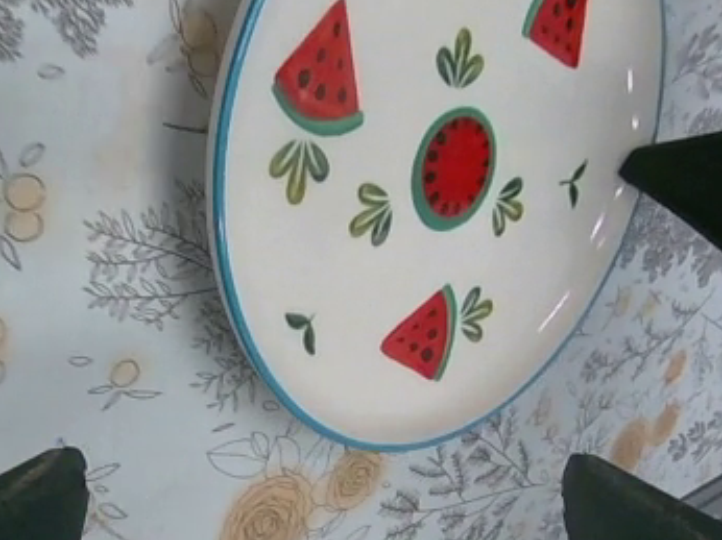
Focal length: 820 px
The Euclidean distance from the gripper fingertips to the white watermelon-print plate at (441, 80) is 16.0 centimeters.
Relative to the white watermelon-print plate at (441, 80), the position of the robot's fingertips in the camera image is lower.
